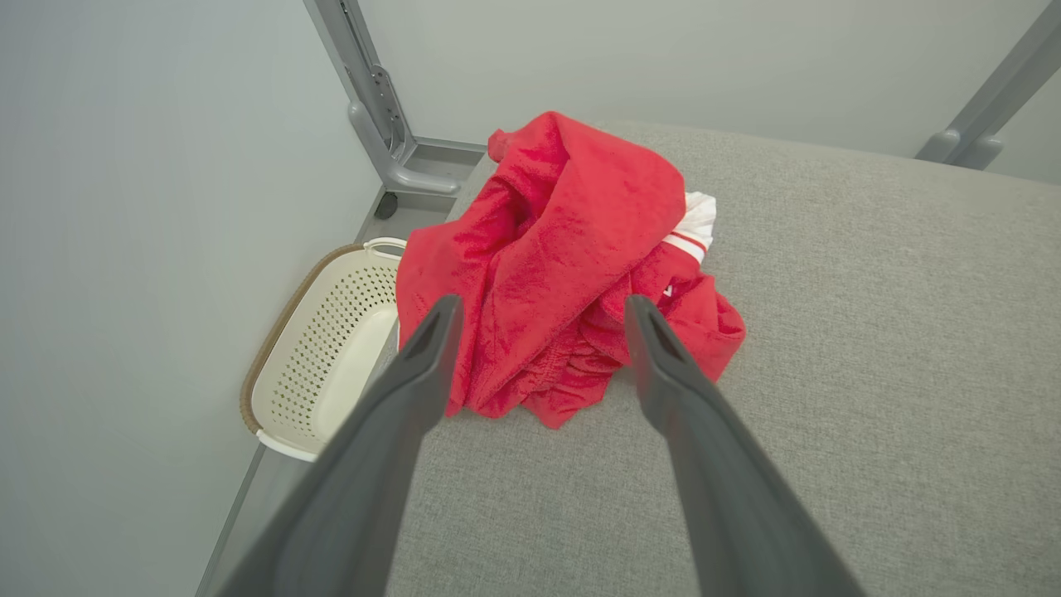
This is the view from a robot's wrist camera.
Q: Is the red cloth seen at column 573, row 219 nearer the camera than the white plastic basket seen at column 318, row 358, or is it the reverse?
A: the red cloth
